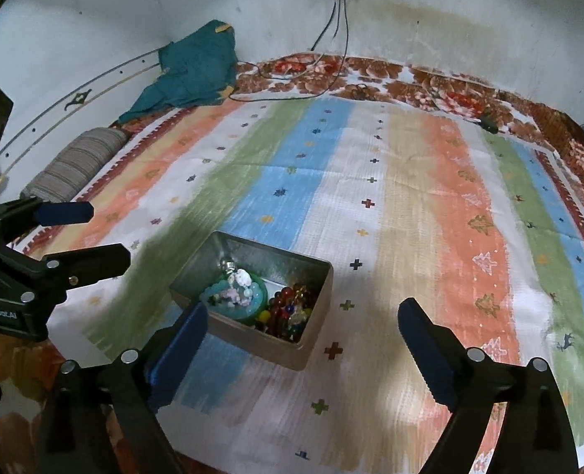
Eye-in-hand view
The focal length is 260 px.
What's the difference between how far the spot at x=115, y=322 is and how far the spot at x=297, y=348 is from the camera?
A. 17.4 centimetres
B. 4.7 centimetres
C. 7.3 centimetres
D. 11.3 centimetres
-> C
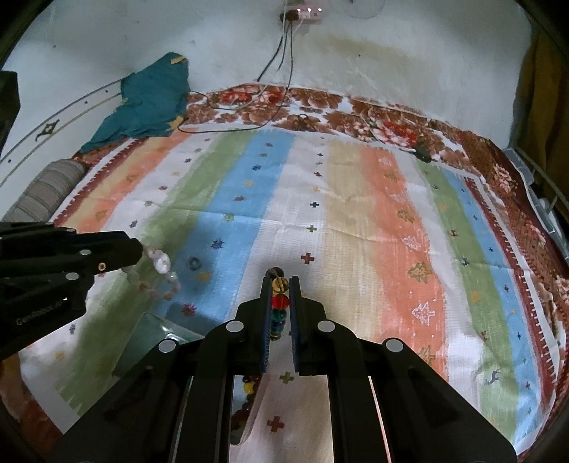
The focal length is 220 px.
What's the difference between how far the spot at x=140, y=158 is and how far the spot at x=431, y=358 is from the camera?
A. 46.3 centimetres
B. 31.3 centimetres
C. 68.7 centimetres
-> B
